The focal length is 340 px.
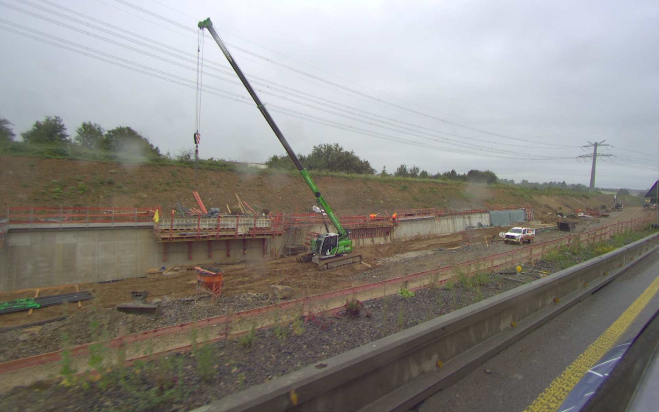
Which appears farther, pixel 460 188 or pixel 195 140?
pixel 460 188

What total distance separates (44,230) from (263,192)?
21931 millimetres

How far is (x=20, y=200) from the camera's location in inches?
1065

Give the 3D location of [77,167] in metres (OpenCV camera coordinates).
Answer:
(-24.14, -3.24, 33.21)

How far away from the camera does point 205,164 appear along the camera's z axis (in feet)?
138

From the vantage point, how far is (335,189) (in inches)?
1959

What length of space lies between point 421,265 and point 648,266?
20062mm

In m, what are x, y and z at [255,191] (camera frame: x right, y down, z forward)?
(-8.51, -1.31, 41.53)

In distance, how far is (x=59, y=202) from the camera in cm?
2838

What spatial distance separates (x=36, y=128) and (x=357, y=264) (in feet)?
217

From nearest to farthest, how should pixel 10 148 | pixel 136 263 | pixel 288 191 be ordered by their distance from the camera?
pixel 136 263 → pixel 10 148 → pixel 288 191

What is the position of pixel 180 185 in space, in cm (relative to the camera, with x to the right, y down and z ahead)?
(-1566, -171, 3682)

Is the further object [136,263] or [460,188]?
[460,188]

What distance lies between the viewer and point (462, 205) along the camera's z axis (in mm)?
65617

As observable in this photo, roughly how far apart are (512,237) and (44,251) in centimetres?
4465

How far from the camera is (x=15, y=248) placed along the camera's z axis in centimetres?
2316

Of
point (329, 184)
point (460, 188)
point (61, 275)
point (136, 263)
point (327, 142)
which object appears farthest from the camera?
point (327, 142)

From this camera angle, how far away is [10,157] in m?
30.9

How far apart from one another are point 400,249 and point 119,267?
25927 millimetres

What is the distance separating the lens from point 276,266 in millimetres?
26880

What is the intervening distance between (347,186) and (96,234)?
111 ft

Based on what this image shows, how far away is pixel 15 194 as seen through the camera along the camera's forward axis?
90.0ft

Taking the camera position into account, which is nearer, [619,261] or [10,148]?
[619,261]
